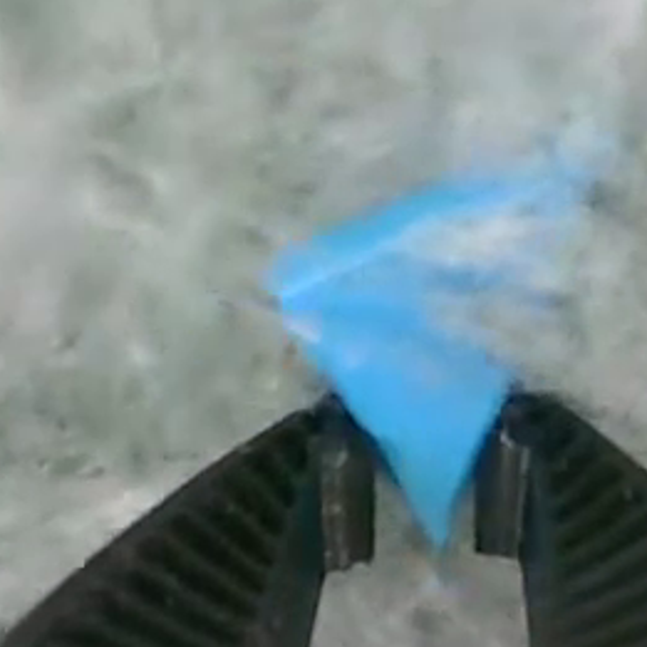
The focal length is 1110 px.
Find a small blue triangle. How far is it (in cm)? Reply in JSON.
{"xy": [360, 293], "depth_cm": 10.7}
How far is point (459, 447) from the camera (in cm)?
11.2
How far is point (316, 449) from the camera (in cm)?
11.1
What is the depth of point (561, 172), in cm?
10.2
